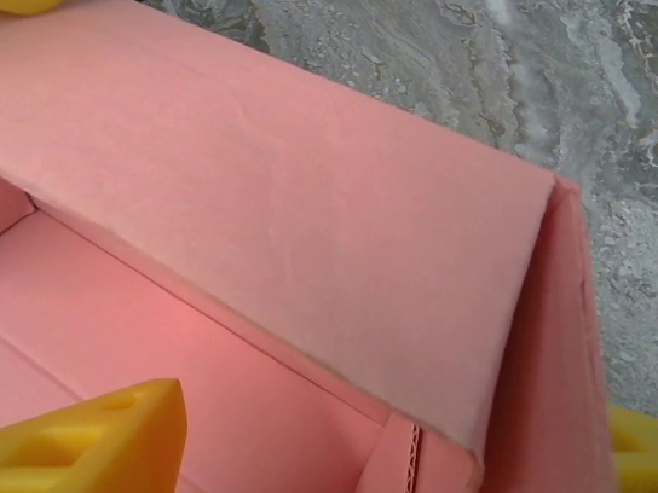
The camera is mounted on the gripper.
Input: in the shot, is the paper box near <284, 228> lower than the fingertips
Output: no
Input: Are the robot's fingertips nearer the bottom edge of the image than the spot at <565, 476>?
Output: no
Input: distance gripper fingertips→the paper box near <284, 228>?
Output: 4.9 cm
